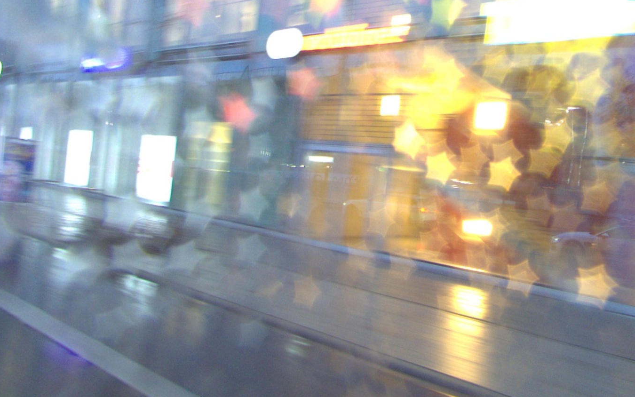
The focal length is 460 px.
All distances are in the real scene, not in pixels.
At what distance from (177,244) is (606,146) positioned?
7.83 m

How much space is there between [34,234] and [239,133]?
5161mm

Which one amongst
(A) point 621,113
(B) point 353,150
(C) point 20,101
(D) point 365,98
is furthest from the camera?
(D) point 365,98

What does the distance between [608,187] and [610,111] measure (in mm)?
1222

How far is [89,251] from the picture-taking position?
8.57m

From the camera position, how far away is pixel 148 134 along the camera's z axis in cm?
905

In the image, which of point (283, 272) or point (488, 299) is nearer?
point (488, 299)

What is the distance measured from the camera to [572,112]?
7466 millimetres

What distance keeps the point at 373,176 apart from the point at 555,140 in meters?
3.73

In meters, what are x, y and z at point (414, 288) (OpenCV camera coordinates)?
(1.64, 1.45, 7.64)

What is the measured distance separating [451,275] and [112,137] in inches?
514

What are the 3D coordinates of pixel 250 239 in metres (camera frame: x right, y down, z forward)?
(-1.61, 0.97, 11.71)

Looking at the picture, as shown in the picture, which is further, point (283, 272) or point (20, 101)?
point (20, 101)

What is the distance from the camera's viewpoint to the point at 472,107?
11.6m

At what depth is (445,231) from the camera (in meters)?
11.9

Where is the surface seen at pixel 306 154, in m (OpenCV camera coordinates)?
(-0.24, -1.01, 11.31)

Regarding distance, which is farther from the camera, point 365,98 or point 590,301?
point 365,98

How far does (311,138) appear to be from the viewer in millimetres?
11274

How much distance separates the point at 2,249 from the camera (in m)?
12.5

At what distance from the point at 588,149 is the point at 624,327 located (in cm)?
281

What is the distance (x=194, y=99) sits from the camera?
400 inches

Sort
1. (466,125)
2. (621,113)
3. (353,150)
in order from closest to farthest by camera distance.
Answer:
1. (621,113)
2. (353,150)
3. (466,125)

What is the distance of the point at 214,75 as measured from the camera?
1373 cm
